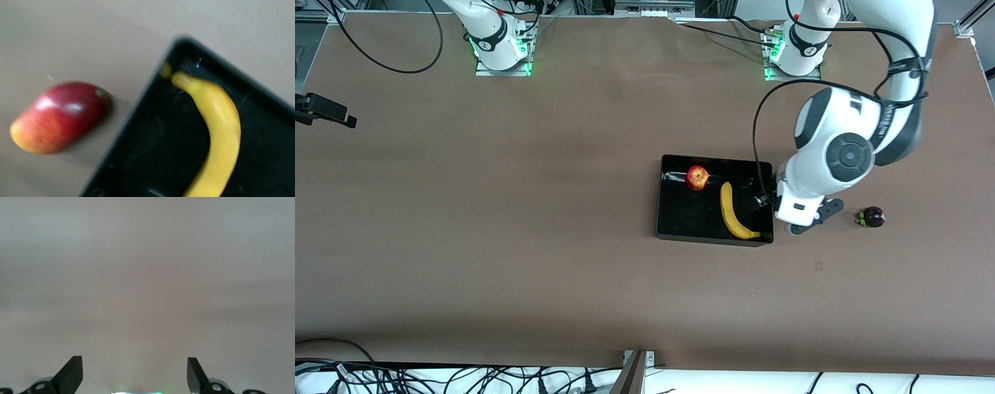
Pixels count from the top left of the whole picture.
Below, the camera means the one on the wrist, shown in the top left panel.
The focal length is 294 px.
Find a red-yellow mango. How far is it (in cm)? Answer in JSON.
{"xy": [60, 114], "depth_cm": 30.9}
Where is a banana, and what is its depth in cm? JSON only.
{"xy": [212, 145], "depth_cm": 32.4}
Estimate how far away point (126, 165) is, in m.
0.38
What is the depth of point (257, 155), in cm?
36.2
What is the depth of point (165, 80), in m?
0.31
